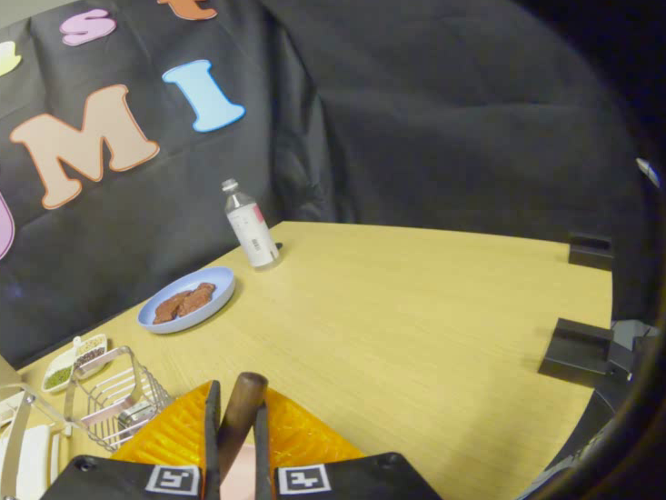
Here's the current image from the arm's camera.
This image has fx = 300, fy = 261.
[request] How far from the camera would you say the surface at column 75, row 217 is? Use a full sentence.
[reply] Relative to the camera, the surface at column 75, row 217 sits at a depth of 55.6 cm.
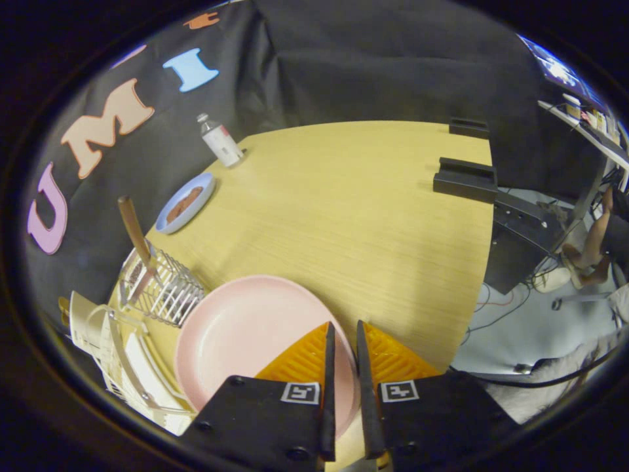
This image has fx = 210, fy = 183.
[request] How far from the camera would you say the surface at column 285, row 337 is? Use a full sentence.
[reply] Relative to the camera, the surface at column 285, row 337 sits at a depth of 16.4 cm.
